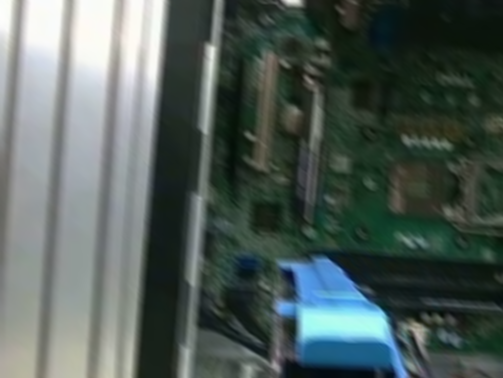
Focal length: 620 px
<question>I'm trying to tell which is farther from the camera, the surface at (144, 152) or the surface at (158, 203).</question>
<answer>surface at (144, 152)</answer>
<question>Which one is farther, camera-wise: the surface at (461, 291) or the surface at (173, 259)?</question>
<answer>surface at (461, 291)</answer>
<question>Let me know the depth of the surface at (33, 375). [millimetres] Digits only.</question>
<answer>485</answer>
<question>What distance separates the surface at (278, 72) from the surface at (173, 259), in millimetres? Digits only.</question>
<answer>205</answer>
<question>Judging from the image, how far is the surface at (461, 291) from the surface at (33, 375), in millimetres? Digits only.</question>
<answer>332</answer>
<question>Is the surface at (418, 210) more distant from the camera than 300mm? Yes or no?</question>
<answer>Yes</answer>
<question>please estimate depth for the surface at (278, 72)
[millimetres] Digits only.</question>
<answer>461</answer>
